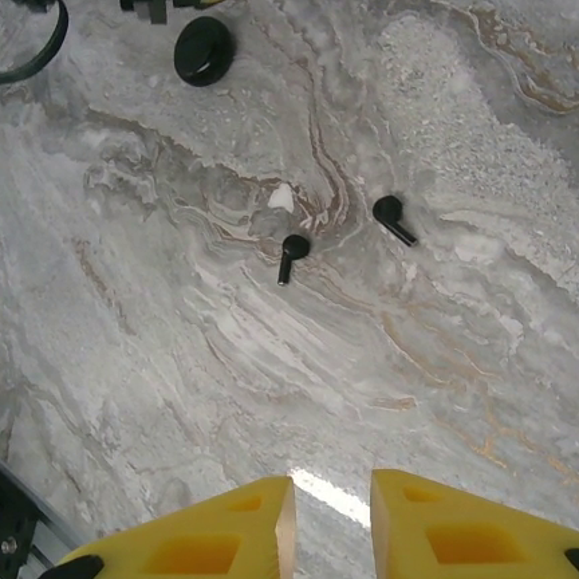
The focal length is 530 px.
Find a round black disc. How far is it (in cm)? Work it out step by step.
Pixel: (204, 50)
Edges: (188, 83), (220, 20)
Size in pixels = √((220 - 188)² + (83 - 20)²) = 71 px
Actual size ≈ 4.9 cm
Depth = focal length × actual size / size in pixels = 530 × 4.9 / 71 = 36.6 cm
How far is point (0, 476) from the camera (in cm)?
47.5
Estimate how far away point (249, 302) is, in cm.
34.3
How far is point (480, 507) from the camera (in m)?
0.07
